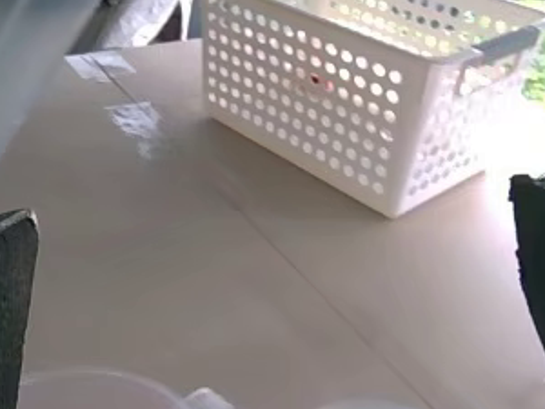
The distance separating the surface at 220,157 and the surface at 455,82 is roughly 20cm.
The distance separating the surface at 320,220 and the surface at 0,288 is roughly 46cm.
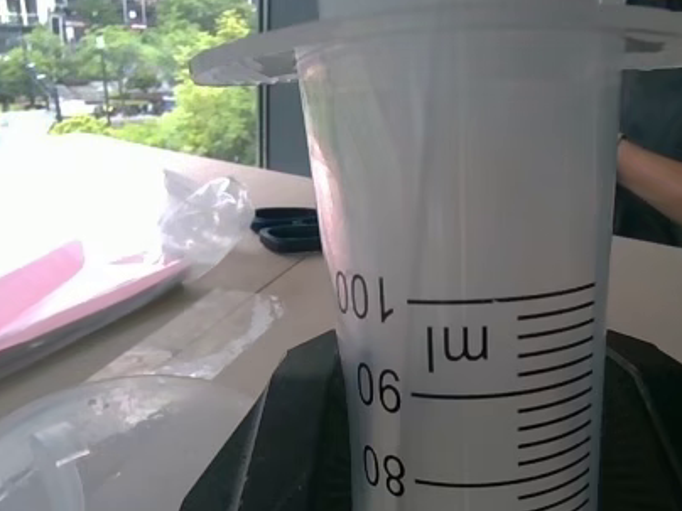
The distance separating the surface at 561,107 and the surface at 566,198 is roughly 1cm.
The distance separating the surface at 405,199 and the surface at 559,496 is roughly 4cm.
